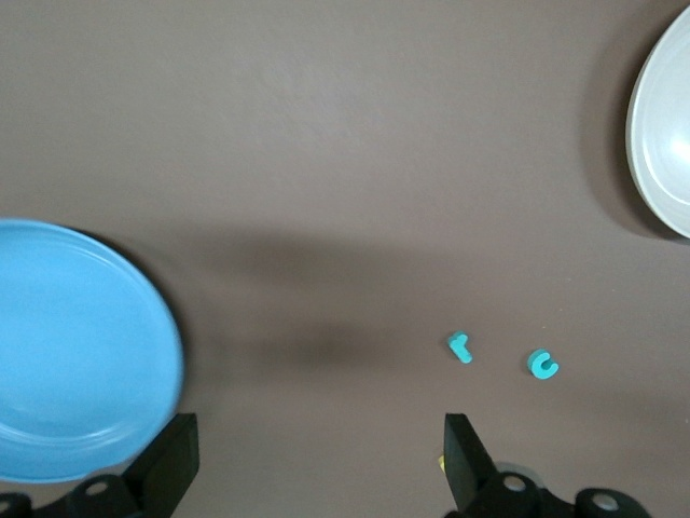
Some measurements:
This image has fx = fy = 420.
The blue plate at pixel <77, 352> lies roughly 25 centimeters from the fingertips.
